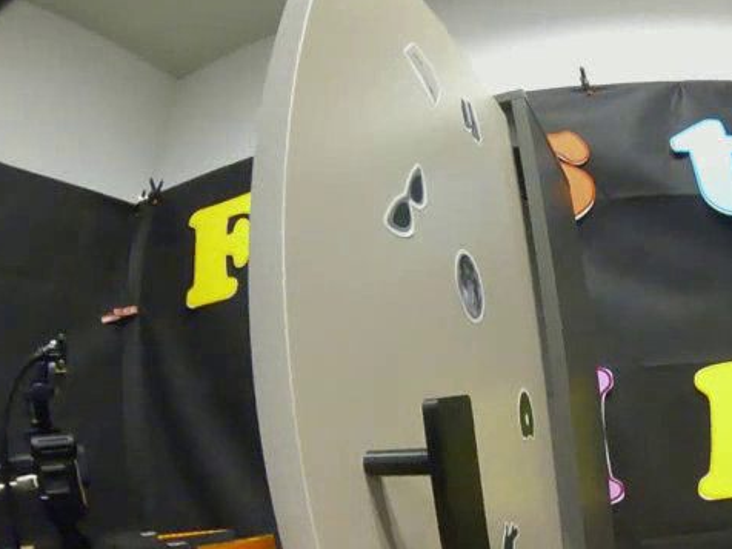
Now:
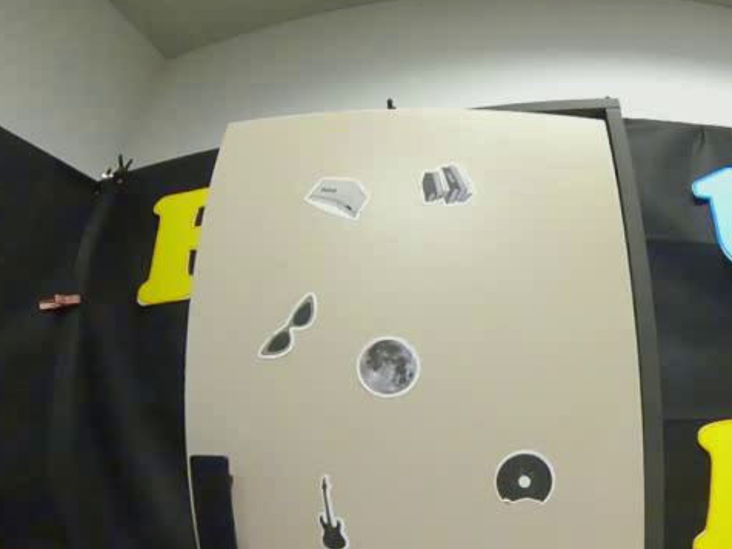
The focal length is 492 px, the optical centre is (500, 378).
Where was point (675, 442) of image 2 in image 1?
[666, 385]
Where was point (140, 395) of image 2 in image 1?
[200, 385]
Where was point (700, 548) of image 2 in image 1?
[705, 490]
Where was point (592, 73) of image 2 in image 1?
[574, 41]
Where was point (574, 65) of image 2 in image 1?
[556, 36]
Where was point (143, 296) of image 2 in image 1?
[192, 299]
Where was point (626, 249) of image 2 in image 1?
[528, 225]
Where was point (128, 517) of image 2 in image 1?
[199, 491]
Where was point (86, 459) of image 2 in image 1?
[159, 445]
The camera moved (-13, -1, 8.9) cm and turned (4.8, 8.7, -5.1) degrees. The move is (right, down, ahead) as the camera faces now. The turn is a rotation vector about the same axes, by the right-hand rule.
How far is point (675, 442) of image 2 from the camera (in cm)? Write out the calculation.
Match in image 1: (666, 385)
Lens distortion: too large to triangulate
Depth ~ 85.9 cm
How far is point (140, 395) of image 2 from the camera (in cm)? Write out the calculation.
Match in image 1: (200, 385)
Lens distortion: too large to triangulate
Depth ~ 83.2 cm
